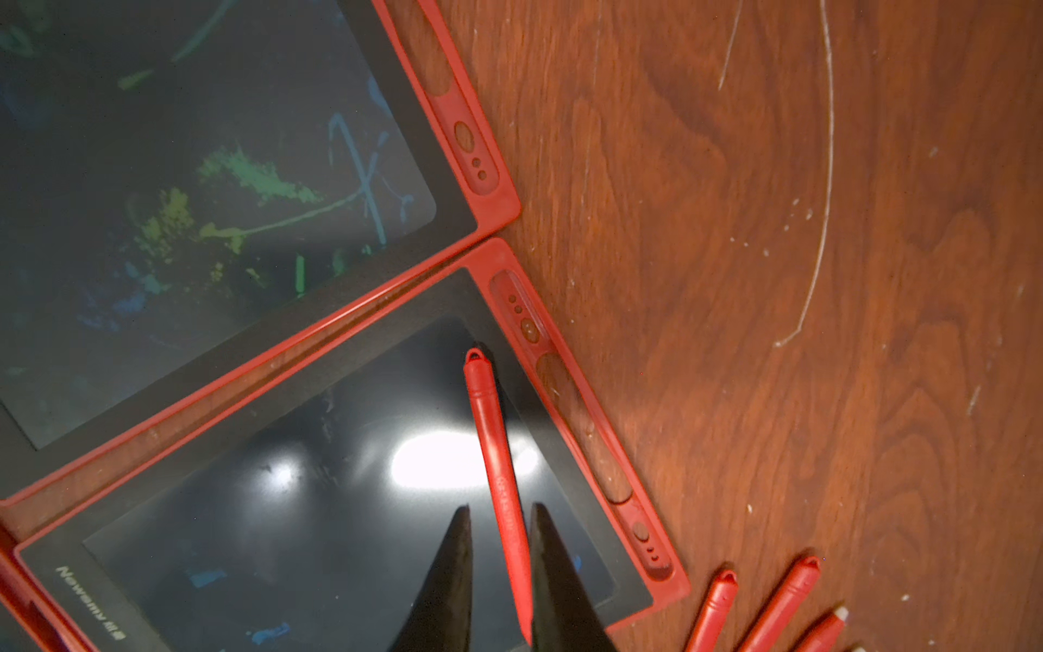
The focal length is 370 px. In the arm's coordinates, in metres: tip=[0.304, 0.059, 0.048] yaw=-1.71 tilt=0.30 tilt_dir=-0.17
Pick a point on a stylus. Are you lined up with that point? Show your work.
Stylus: pixel (497, 450)
Spot straight below the gripper: (508, 460)
Offset right in the picture ≈ -0.004 m
Offset up in the picture ≈ 0.004 m
Picture right, in the arm's axes = (cos(yaw), sin(yaw)) = (cos(-1.71), sin(-1.71)) = (-0.139, -0.990)
Picture up, in the arm's axes = (-sin(yaw), cos(yaw)) = (0.990, -0.139)
Move = offset right · picture right + offset up · picture up = -0.004 · (-0.139, -0.990) + 0.004 · (0.990, -0.139) = (0.005, 0.003) m
New position = tip + move = (0.304, 0.059) + (0.005, 0.003) = (0.309, 0.062) m
Distance to move = √(0.005² + 0.003²) = 0.006 m
Lined up (within 0.02 m)? 0.006 < 0.02, so yes
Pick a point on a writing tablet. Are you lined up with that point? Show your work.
Writing tablet: pixel (227, 537)
Spot straight below the gripper: (508, 460)
Offset right in the picture ≈ -0.106 m
Offset up in the picture ≈ -0.033 m
Picture right, in the arm's axes = (cos(yaw), sin(yaw)) = (cos(-1.71), sin(-1.71)) = (-0.139, -0.990)
Picture up, in the arm's axes = (-sin(yaw), cos(yaw)) = (0.990, -0.139)
Move = offset right · picture right + offset up · picture up = -0.106 · (-0.139, -0.990) + (-0.033) · (0.990, -0.139) = (-0.018, 0.110) m
New position = tip + move = (0.304, 0.059) + (-0.018, 0.110) = (0.286, 0.169) m
Distance to move = √((-0.018)² + 0.110²) = 0.111 m
Lined up (within 0.02 m)? 0.111 ≥ 0.02, so no
